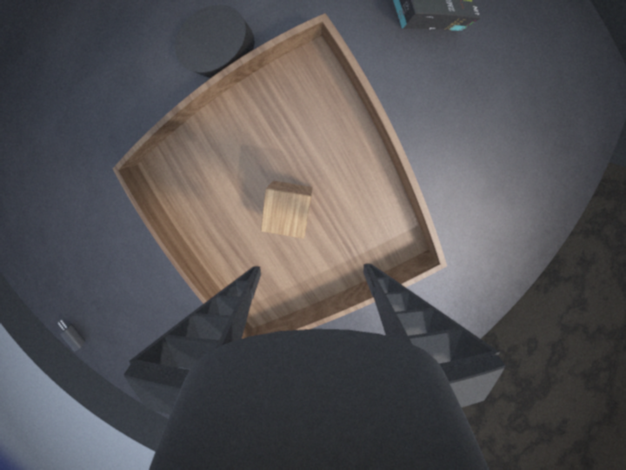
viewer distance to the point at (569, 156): 17.1cm
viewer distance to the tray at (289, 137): 18.1cm
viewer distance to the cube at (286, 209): 17.0cm
